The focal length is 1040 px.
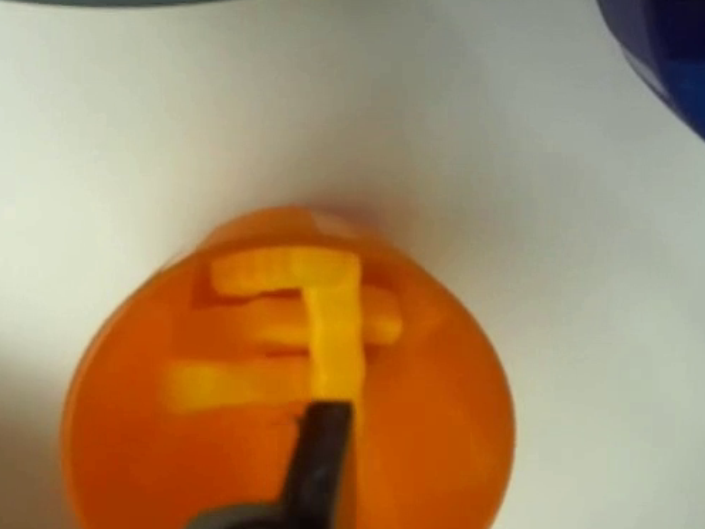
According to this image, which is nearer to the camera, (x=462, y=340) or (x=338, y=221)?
(x=462, y=340)

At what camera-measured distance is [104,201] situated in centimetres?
24.1

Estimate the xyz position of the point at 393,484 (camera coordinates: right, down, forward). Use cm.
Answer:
(0.8, 4.3, 20.5)

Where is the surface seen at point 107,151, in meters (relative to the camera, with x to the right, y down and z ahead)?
(-0.054, -0.025, 0.238)

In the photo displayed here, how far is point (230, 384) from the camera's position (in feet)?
0.702

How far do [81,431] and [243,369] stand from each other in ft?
0.117

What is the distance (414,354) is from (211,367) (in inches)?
1.67

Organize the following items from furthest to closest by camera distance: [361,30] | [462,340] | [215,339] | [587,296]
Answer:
1. [587,296]
2. [361,30]
3. [215,339]
4. [462,340]

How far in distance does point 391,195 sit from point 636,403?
8.5 centimetres

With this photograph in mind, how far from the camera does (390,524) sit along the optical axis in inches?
7.97

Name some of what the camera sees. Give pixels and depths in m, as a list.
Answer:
- orange cup [427, 455]: 0.199 m
- white table [654, 300]: 0.257 m

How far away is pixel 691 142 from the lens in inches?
9.69

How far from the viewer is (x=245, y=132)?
0.239 m

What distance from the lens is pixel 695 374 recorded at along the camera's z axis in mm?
264

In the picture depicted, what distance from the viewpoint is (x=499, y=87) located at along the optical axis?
0.239 m

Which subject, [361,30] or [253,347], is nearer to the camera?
[253,347]

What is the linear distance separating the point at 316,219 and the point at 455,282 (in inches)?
1.79

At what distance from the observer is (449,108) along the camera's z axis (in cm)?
24.0
